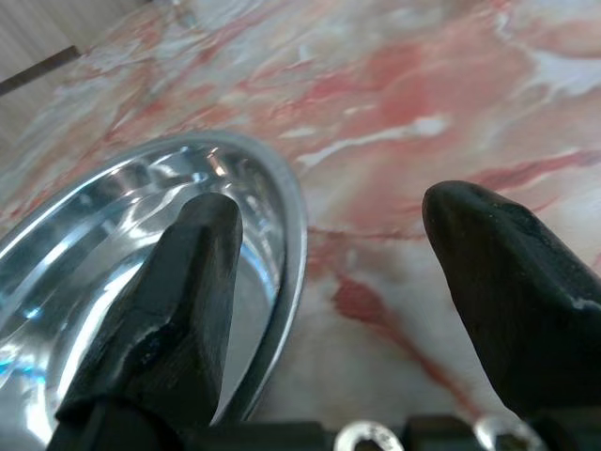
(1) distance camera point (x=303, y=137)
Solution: 214 mm
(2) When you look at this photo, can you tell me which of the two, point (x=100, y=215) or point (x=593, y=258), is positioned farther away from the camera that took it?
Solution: Point (x=100, y=215)
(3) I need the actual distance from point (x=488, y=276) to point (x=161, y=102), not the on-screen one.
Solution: 337 mm
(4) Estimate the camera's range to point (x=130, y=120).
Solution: 347 mm
